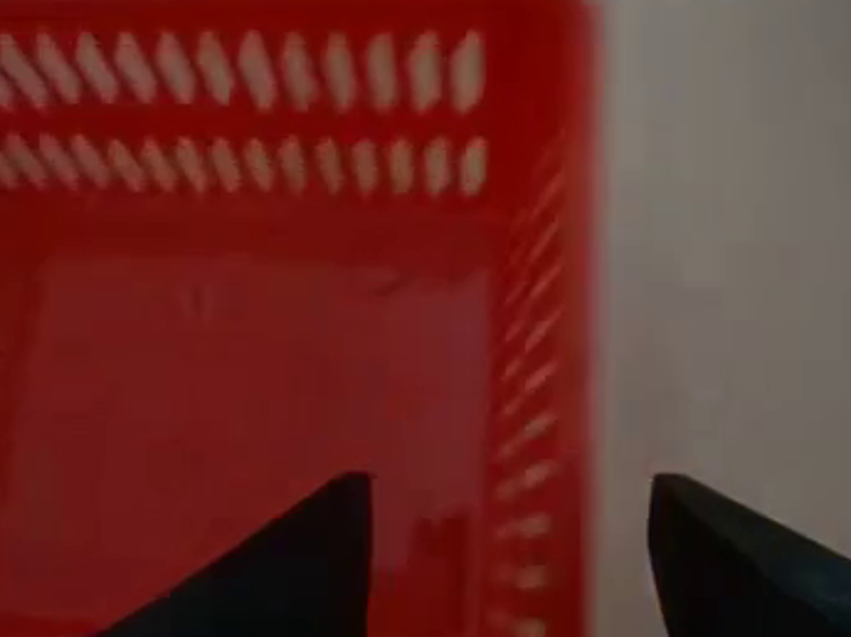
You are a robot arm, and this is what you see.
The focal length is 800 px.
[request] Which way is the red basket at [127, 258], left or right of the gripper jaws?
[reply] left
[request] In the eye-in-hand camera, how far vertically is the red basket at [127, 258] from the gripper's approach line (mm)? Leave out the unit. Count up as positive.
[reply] 18
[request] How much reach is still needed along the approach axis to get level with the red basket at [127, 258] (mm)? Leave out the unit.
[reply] 87
